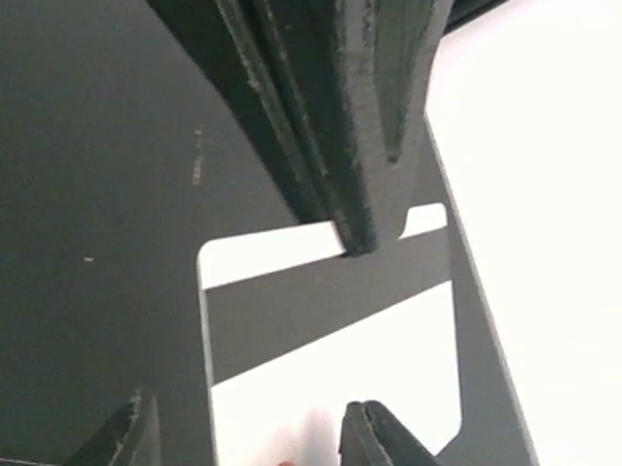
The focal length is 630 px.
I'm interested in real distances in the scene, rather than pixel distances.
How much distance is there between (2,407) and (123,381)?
0.185ft

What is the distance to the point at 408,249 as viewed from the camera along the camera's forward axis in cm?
13.7

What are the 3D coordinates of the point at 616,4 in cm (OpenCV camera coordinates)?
(35.0, -26.4, 76.2)

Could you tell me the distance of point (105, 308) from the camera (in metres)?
0.258

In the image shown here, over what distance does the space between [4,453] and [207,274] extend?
0.158 meters

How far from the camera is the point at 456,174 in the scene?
0.819 meters

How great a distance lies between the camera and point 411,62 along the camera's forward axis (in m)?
0.115

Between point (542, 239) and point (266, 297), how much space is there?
70.1 centimetres

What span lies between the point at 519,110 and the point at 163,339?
0.635 m

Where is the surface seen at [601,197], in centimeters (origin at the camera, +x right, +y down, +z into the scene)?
(31.2, -3.9, 72.1)

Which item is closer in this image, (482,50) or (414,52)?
(414,52)

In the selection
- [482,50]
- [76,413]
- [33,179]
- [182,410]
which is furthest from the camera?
[482,50]

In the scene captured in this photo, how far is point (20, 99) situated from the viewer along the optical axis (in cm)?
25.8

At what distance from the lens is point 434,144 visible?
83.8 cm

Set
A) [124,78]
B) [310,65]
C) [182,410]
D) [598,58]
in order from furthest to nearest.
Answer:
[598,58], [124,78], [182,410], [310,65]

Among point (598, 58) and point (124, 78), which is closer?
point (124, 78)

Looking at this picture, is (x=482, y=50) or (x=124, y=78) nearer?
(x=124, y=78)

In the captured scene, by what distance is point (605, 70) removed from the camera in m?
0.752

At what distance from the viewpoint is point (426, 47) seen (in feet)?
0.381

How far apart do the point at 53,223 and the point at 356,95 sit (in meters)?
0.191

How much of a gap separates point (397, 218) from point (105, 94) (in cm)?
23.7

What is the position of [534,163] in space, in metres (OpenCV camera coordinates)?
(0.258, -0.081, 0.769)

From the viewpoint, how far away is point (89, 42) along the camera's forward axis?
1.027 feet
